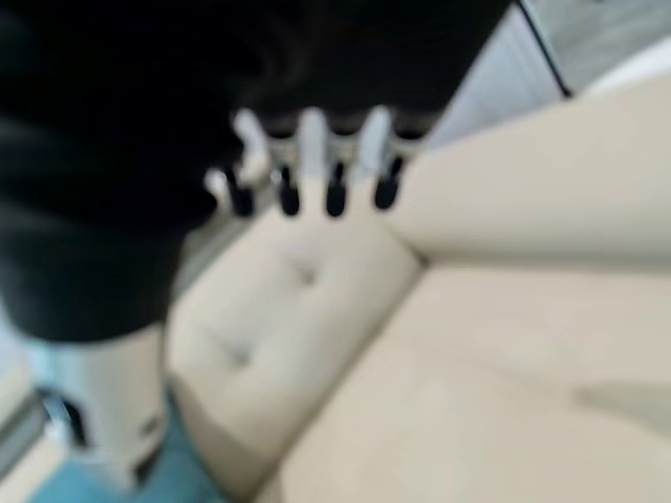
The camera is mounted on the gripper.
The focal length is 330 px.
- Can you tell how far point x=458, y=78 is from the camera?
- 0.071 m.
- Can you tell how far point x=437, y=108 is from the camera?
- 0.079 m.
- Can you tell how far point x=324, y=267 is from the camera?
- 0.739 m.
- Can you tell how far point x=58, y=376 is from the camera?
- 0.109 m.
- Can you tell how far point x=81, y=263 is from the camera?
- 0.080 m.
- Can you tell how far point x=458, y=81 is from the camera?
- 0.072 m.
